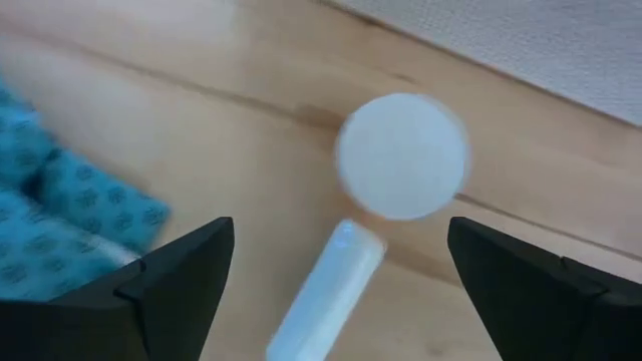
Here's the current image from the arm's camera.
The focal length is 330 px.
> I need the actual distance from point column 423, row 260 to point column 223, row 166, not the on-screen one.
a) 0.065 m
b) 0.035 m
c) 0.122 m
c
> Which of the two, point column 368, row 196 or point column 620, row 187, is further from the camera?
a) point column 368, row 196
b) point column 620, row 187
b
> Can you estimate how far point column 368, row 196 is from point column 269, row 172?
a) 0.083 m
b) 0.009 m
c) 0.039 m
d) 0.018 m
a
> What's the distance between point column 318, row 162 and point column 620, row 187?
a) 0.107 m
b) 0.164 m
b
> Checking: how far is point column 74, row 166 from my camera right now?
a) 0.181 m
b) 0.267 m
a
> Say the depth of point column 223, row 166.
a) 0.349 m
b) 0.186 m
b
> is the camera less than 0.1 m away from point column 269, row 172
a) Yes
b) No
b
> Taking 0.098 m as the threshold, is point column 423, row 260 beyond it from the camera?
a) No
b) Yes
b
